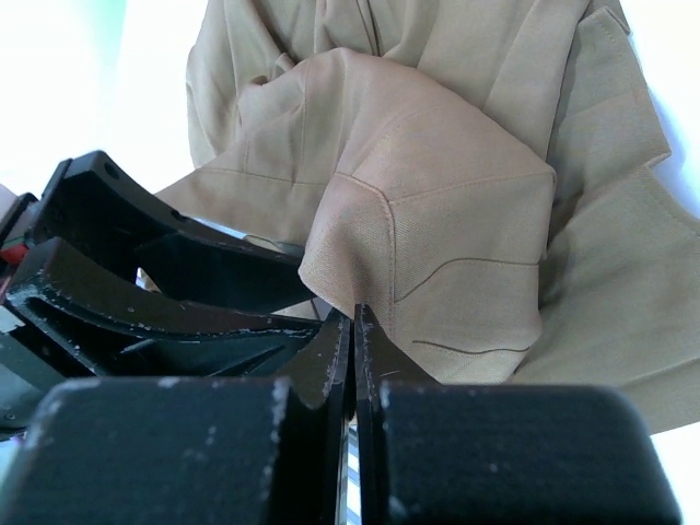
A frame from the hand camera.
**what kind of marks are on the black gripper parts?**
small pale scuffs and scratches

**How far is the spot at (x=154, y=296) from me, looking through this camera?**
About 14.3cm.

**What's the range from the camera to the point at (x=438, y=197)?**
About 16.7cm.

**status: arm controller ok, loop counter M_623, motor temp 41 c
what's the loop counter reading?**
the loop counter reads M_623.

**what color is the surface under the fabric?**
it's white.

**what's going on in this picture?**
a crumpled tan garment with stitched seams lies on a white surface, with black gripper jaws right up against it.

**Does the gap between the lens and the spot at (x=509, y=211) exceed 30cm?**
No.

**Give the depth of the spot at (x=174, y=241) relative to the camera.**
About 18.7cm.

